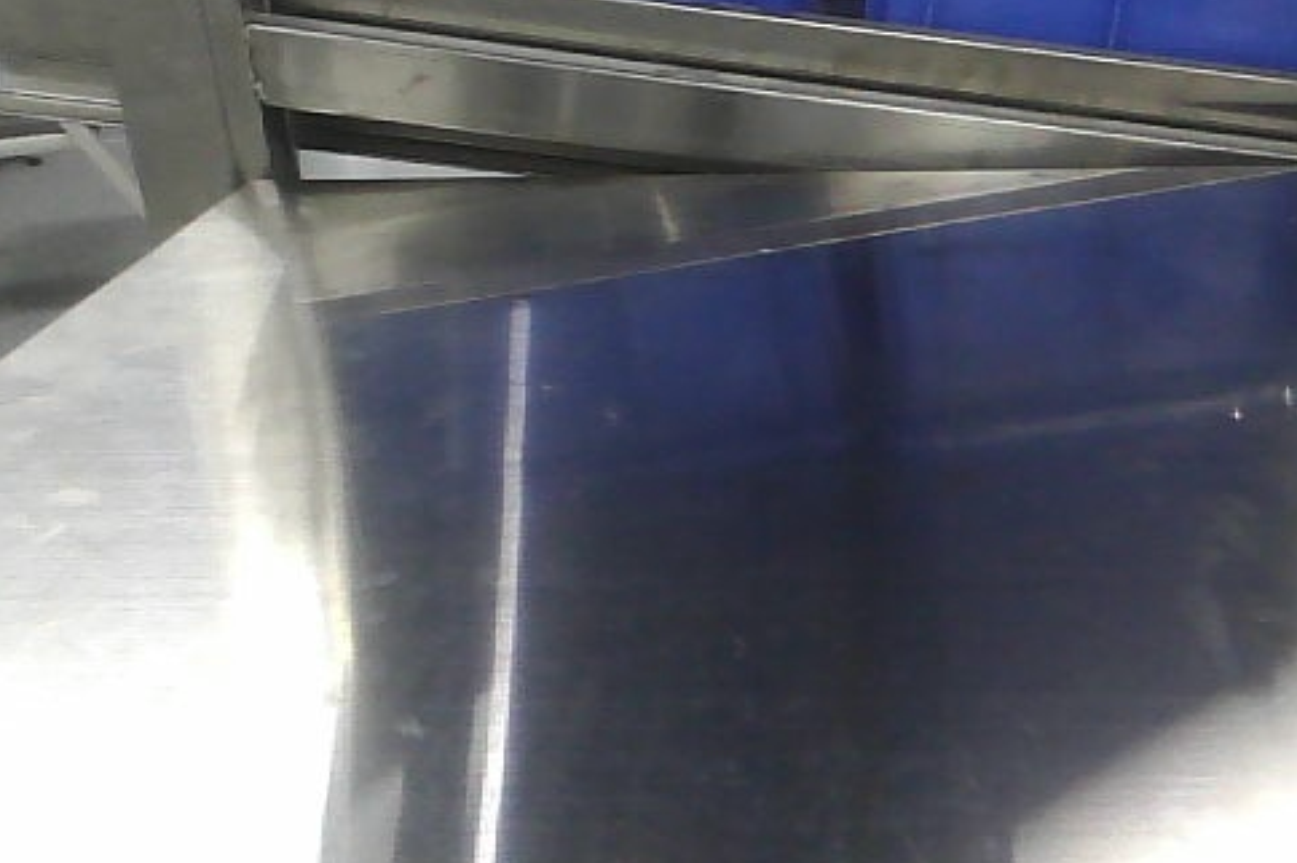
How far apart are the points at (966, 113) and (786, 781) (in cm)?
48.6
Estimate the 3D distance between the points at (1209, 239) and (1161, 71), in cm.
10.9
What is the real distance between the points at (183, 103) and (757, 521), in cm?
44.8
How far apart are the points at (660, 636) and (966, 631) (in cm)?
7.3
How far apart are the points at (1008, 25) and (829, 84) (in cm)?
10.7
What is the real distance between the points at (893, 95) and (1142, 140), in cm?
13.4
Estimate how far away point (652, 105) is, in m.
0.655
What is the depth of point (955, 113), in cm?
69.5
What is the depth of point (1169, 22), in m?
0.713
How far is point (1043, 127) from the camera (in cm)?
69.8
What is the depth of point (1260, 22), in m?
0.715
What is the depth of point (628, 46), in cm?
68.4
